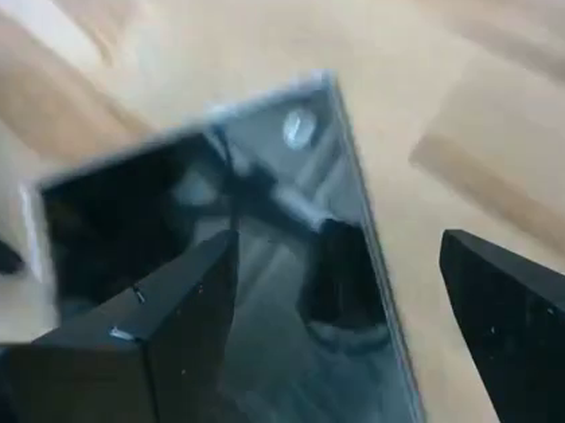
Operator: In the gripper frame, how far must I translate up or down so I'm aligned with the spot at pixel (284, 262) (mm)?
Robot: down: 31
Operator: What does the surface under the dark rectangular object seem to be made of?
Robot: It seems to be made of wood.
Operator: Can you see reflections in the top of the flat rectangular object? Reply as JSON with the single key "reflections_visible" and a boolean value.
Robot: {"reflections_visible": true}
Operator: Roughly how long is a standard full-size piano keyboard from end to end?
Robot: A full-size 88-key piano keyboard is about 1.2 metres long.
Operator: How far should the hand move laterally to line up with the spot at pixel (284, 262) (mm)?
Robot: left: 20
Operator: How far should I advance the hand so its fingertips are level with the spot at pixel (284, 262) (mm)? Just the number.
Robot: 49
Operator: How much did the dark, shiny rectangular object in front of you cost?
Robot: I can't tell its price from a photo.
